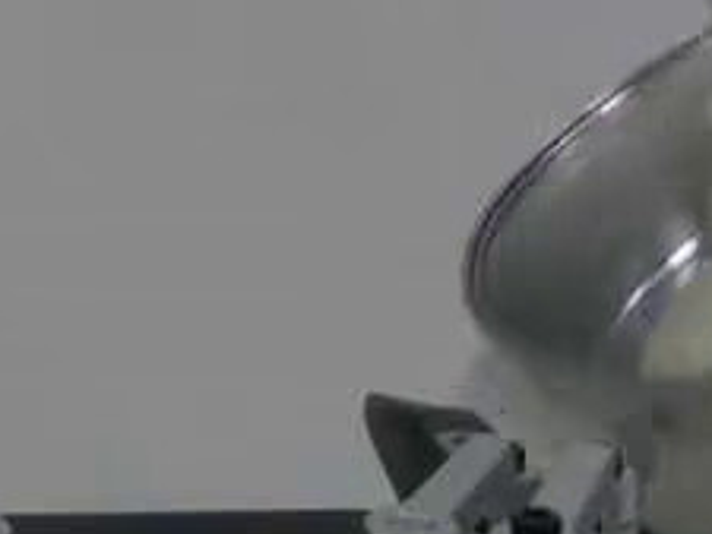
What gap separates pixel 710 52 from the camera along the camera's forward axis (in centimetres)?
44.9

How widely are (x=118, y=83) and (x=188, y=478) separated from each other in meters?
0.24

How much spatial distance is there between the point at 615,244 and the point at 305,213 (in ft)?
0.74

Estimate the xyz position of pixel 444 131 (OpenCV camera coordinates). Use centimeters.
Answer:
(4.8, -7.9, 62.1)

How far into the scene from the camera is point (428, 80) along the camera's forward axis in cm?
61.2

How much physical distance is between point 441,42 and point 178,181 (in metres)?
0.17

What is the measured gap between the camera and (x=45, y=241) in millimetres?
579

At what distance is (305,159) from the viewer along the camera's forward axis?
60.4 centimetres

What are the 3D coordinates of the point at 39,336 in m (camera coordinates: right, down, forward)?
(-0.183, 0.042, 0.589)

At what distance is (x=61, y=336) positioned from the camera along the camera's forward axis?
1.944 ft

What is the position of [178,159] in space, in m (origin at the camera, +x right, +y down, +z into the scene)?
(-0.101, -0.061, 0.587)

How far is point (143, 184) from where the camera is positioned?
0.58m

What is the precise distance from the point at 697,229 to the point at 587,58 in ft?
0.74

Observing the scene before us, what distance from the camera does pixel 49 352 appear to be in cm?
59.3

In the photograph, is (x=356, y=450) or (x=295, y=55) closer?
(x=295, y=55)

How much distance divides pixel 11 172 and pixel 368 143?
206 mm

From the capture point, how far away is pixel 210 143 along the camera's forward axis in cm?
58.9

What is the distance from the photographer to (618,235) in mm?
424

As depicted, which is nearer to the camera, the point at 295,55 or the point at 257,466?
the point at 295,55
